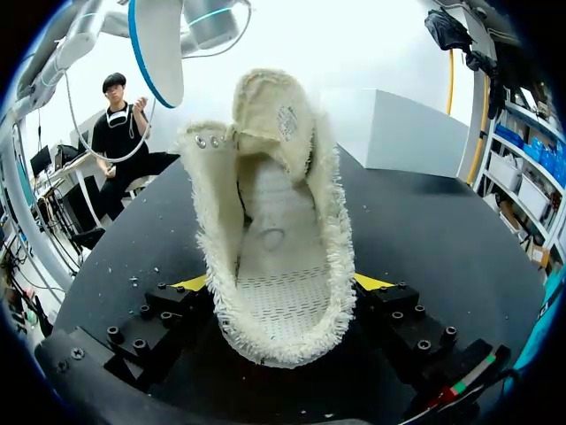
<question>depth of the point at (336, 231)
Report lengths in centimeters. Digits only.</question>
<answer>8.7</answer>
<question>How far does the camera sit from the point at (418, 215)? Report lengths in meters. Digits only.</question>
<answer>0.189</answer>
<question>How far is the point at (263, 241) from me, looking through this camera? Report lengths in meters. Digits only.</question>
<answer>0.138</answer>
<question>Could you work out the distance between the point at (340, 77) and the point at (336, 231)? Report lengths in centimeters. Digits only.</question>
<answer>154.6</answer>
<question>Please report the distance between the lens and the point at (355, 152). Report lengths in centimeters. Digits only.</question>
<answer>33.4</answer>
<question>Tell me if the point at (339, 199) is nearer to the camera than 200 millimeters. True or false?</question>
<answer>true</answer>
